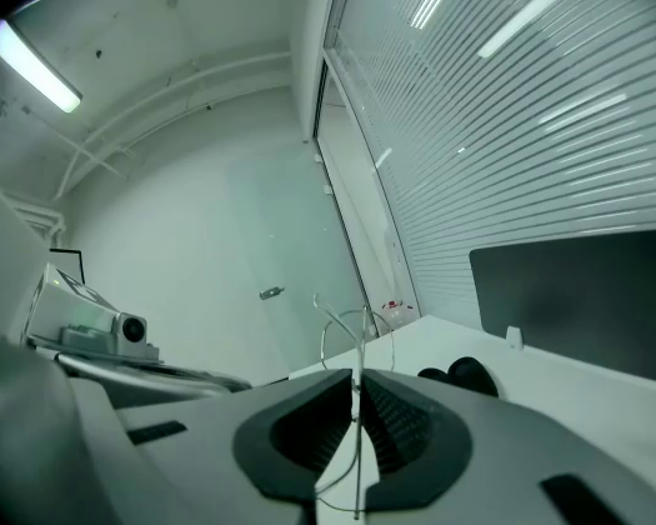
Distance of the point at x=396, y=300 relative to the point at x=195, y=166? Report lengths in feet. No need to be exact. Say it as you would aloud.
Eight feet.
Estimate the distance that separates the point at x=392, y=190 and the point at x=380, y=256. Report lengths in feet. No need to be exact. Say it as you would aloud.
Four feet.
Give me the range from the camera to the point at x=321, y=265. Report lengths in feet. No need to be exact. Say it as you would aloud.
Five feet.
